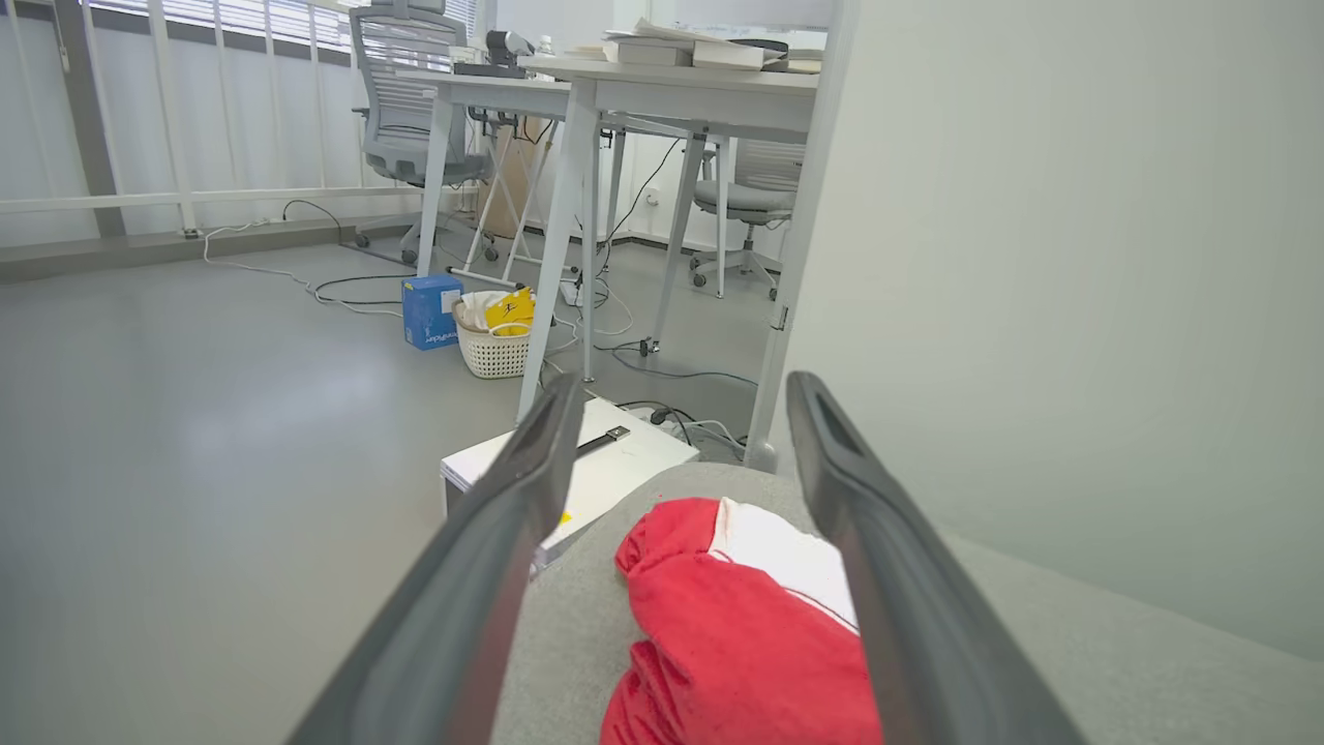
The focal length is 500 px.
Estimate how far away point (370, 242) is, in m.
2.67
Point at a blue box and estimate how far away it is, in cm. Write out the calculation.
Pixel: (428, 311)
Opposite edges: (432, 275), (432, 349)
Size in pixels = 349 - 275 = 74 px
Real size ≈ 22.3 cm
Depth = focal length * real size / size in pixels = 500 * 22.3 / 74 = 150.7 cm
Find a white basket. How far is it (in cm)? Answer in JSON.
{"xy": [490, 345], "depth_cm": 136.4}
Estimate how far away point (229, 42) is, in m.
2.02
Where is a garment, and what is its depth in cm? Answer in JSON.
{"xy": [740, 632], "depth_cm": 23.4}
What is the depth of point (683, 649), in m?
0.22
